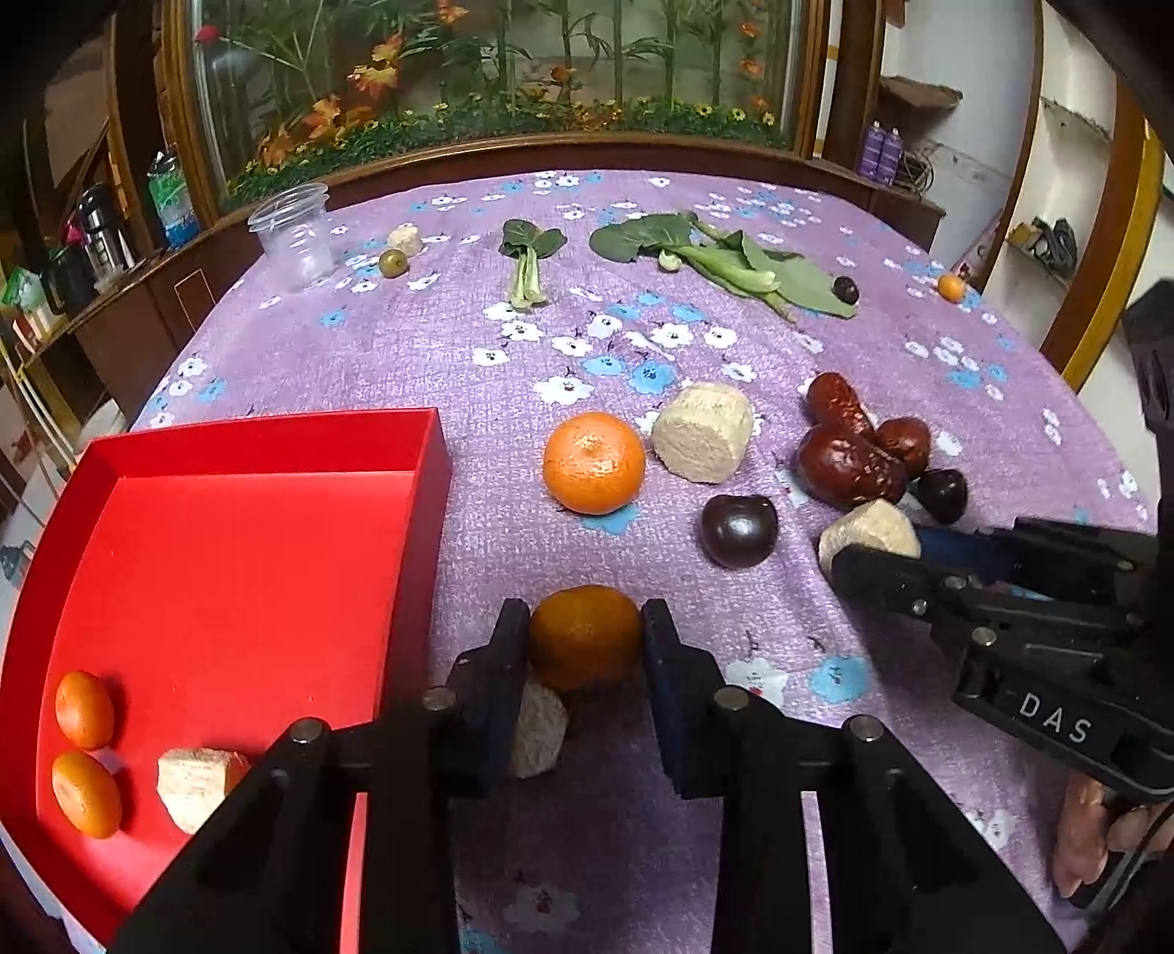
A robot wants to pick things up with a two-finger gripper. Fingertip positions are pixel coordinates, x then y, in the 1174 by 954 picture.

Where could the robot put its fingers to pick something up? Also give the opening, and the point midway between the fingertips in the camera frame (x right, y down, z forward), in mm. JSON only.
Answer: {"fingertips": [[632, 423], [769, 463]], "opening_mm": 59, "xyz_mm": [47, -21, 180]}

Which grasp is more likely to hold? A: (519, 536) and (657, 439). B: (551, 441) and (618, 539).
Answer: B

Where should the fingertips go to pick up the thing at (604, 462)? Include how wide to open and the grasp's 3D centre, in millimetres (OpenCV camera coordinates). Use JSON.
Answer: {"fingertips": [[561, 415], [572, 572]], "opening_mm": 74, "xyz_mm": [-7, -4, 167]}

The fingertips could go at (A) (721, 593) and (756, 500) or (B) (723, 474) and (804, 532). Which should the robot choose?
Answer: A

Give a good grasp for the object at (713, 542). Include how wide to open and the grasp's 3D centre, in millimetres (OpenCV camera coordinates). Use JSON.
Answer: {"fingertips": [[690, 508], [776, 572]], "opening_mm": 40, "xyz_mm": [52, 16, 154]}

